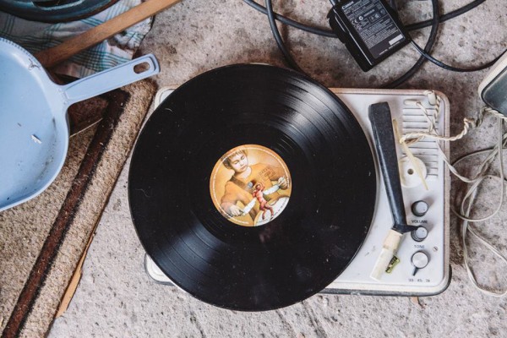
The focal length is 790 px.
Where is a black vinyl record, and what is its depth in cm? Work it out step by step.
Location: (253, 137)
Opposite edges: (128, 182), (375, 191)
Size in pixels = sqrt((375 - 128)^2 + (191 - 182)^2) = 247 px
True size ≈ 29.6 cm
Depth = focal length * true size / size in pixels = 790 * 29.6 / 247 = 94.7 cm
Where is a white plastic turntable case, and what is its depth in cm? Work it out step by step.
Location: (383, 213)
Opposite edges: (383, 294), (406, 91)
Size in pixels = sqrt((406 - 383)^2 + (294 - 91)^2) = 204 px
True size ≈ 25.0 cm
Depth = focal length * true size / size in pixels = 790 * 25.0 / 204 = 96.8 cm
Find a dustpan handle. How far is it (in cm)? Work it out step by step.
Location: (111, 79)
Opposite edges: (65, 95), (157, 62)
Size in pixels = sqrt((157 - 65)^2 + (95 - 62)^2) = 98 px
True size ≈ 12.0 cm
Depth = focal length * true size / size in pixels = 790 * 12.0 / 98 = 96.7 cm
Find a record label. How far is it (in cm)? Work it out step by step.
Location: (250, 185)
Opposite edges: (245, 226), (255, 144)
Size in pixels = sqrt((255 - 245)^2 + (226 - 144)^2) = 83 px
True size ≈ 10.1 cm
Depth = focal length * true size / size in pixels = 790 * 10.1 / 83 = 96.1 cm
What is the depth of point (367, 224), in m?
0.931
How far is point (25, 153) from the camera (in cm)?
103.4
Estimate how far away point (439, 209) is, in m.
0.965
